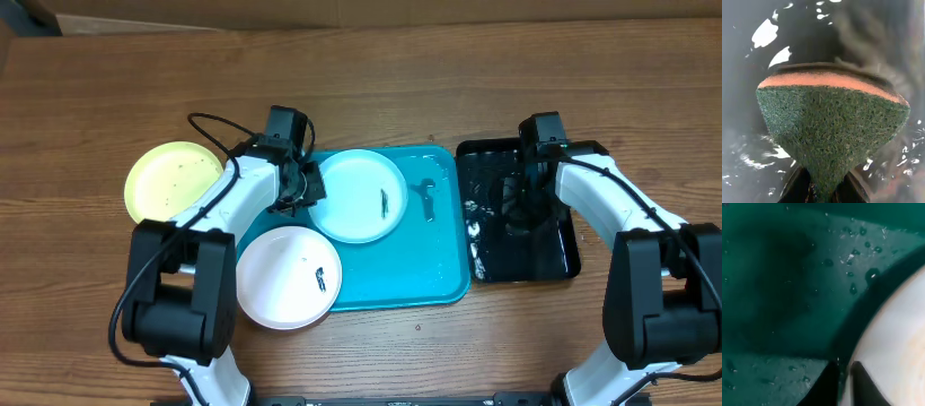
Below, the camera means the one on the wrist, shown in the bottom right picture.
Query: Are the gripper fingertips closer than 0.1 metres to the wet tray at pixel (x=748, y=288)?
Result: Yes
